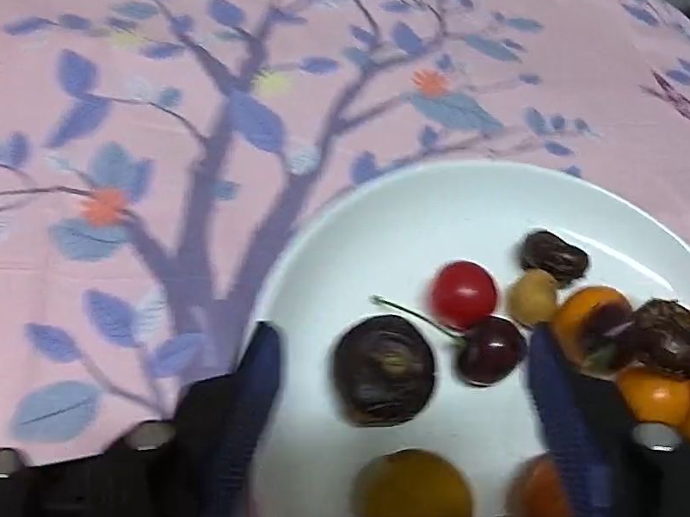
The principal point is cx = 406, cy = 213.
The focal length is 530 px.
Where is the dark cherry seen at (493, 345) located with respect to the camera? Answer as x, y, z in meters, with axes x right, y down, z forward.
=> 0.037, 0.057, 0.206
